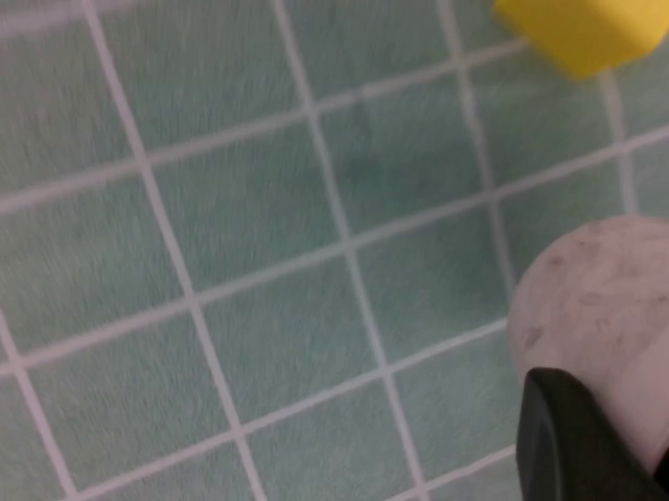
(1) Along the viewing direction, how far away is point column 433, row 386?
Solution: The estimated depth of point column 433, row 386 from the camera is 21.6 centimetres.
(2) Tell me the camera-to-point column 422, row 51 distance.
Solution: Point column 422, row 51 has a depth from the camera of 20.9 centimetres.
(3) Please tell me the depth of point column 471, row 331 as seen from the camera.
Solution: In this image, the depth of point column 471, row 331 is roughly 21.9 centimetres.
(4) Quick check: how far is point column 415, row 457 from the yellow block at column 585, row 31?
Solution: A string stretched from point column 415, row 457 to the yellow block at column 585, row 31 would measure 14.6 centimetres.
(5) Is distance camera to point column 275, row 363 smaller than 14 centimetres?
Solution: No.
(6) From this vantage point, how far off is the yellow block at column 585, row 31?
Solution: The yellow block at column 585, row 31 appears at a camera distance of 19.4 centimetres.
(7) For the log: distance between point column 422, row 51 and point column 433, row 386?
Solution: Going straight from point column 422, row 51 to point column 433, row 386 covers 11.2 centimetres.
